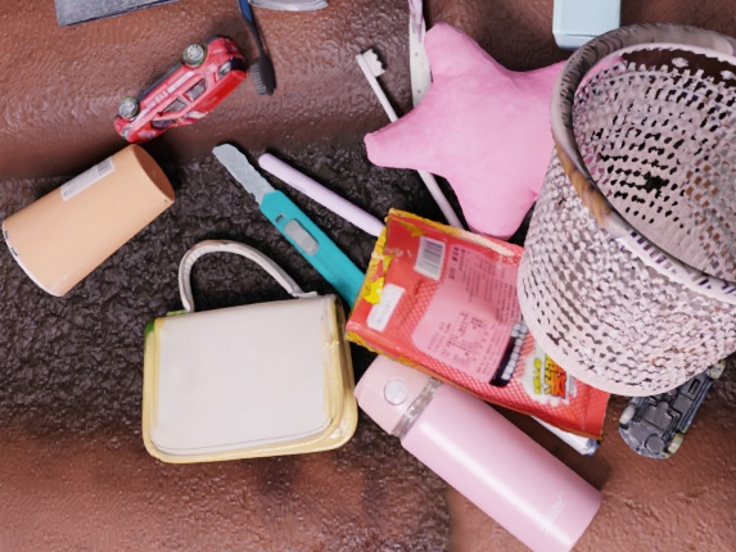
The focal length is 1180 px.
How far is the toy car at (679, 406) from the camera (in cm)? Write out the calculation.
Edge pixels: (721, 360), (662, 458)
Actual size ≈ 8.6 cm
Apparent size = √((721 − 662)² + (458 − 360)²) = 114 px
Distance = focal length × actual size ÷ apparent size = 1180 × 8.6 ÷ 114 = 89.0 cm
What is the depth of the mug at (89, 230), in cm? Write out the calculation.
Edge pixels: (20, 268), (153, 159)
Actual size ≈ 14.0 cm
Apparent size = √((153 − 20)² + (268 − 159)²) = 172 px
Distance = focal length × actual size ÷ apparent size = 1180 × 14.0 ÷ 172 = 96.0 cm
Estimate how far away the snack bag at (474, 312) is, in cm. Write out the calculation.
Edge pixels: (356, 300), (609, 398)
Actual size ≈ 20.4 cm
Apparent size = √((609 − 356)² + (398 − 300)²) = 271 px
Distance = focal length × actual size ÷ apparent size = 1180 × 20.4 ÷ 271 = 88.8 cm
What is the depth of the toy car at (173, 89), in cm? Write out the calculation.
Edge pixels: (123, 139), (237, 45)
Actual size ≈ 12.1 cm
Apparent size = √((237 − 123)² + (139 − 45)²) = 148 px
Distance = focal length × actual size ÷ apparent size = 1180 × 12.1 ÷ 148 = 96.5 cm
